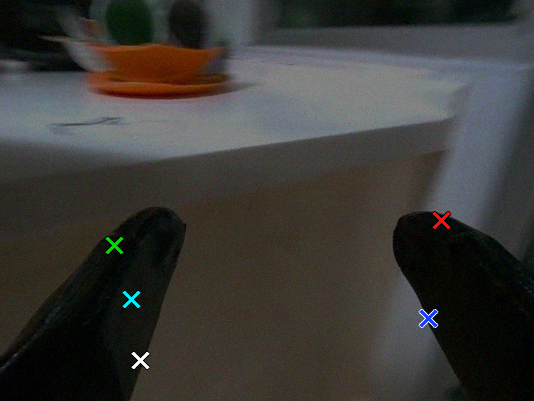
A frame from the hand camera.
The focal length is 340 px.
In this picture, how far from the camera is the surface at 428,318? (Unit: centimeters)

9.0cm.

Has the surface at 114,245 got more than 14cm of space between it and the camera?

Nope.

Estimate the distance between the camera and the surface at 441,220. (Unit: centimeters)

8.6cm.

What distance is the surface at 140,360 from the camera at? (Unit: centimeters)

7.4cm.

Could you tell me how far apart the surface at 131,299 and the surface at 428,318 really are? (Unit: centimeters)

7.6cm.

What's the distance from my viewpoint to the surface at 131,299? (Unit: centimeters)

6.9cm.

